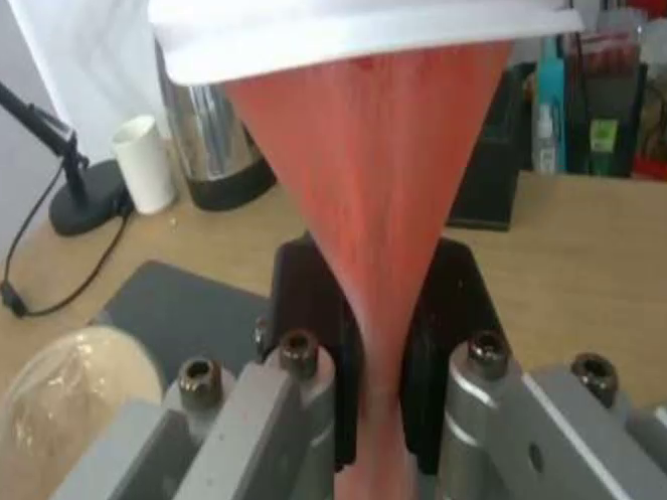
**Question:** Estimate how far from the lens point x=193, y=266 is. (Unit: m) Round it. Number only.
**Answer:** 0.62

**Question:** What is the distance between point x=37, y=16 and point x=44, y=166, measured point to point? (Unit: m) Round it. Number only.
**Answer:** 0.26

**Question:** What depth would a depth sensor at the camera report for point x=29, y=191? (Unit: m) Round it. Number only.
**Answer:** 1.09

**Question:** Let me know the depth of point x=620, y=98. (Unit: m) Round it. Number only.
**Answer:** 0.96

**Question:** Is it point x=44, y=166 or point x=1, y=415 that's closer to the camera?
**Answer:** point x=1, y=415

